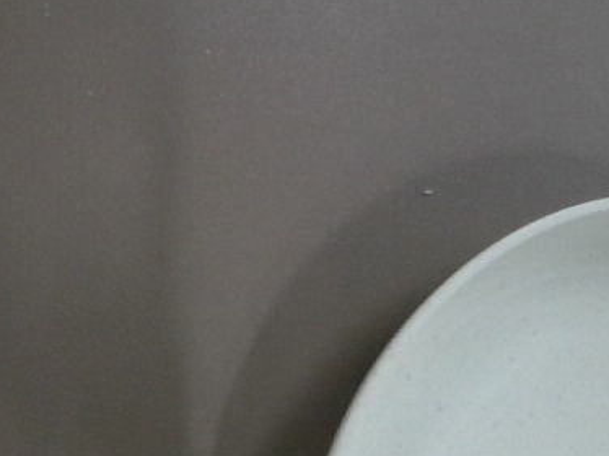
more remote of the spot at pixel x=205, y=155 and the spot at pixel x=591, y=368	The spot at pixel x=591, y=368.
range to the spot at pixel x=271, y=199	18.6 centimeters.
the spot at pixel x=302, y=225 distance from lens	18.8 centimeters.
depth reading for the spot at pixel x=329, y=333	18.9 centimeters.
the spot at pixel x=350, y=157 camera distance	19.4 centimeters.
